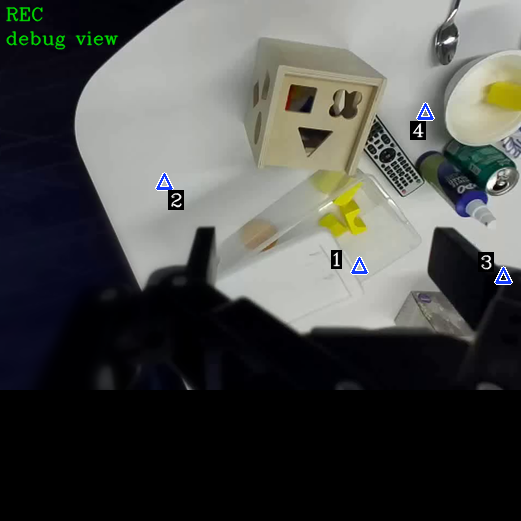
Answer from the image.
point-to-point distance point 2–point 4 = 46 centimeters
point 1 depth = 81 centimeters
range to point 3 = 13 centimeters
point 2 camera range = 69 centimeters
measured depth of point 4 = 69 centimeters
